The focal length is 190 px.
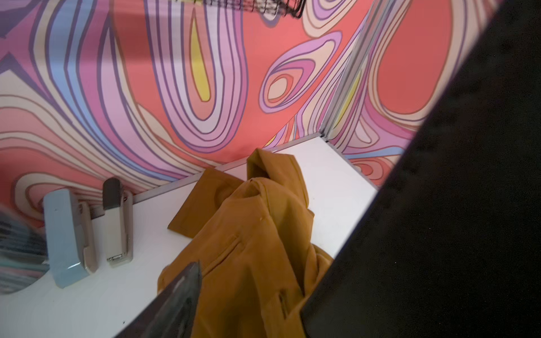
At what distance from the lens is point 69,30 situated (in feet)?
0.808

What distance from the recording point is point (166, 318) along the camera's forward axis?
0.064 m

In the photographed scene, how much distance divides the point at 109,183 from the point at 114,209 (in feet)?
0.181

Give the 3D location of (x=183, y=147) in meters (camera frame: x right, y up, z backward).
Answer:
(-0.210, 0.042, -0.453)

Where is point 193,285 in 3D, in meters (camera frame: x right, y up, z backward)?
(-0.034, -0.049, -0.083)

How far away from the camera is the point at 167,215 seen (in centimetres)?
41.2

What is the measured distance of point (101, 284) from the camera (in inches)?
12.43

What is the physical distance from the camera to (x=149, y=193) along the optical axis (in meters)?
0.451

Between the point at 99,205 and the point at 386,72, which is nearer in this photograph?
the point at 99,205

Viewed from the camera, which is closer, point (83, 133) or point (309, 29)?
point (83, 133)

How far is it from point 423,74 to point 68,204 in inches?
31.06

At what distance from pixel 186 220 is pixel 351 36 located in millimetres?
621

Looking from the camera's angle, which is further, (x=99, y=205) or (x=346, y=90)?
(x=346, y=90)

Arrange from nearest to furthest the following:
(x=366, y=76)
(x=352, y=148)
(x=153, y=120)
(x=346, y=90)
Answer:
1. (x=153, y=120)
2. (x=366, y=76)
3. (x=346, y=90)
4. (x=352, y=148)

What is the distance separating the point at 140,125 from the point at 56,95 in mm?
111

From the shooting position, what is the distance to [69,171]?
34.0 centimetres

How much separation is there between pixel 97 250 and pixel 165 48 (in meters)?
0.359

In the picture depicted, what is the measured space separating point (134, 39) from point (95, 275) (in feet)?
1.210

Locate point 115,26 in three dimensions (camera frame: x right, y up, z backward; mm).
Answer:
(-222, 187, -268)

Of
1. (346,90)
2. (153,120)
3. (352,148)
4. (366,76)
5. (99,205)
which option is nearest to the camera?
(153,120)

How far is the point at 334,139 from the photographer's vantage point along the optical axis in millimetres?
751

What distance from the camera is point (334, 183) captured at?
1.870 feet

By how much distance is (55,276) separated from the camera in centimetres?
27.9
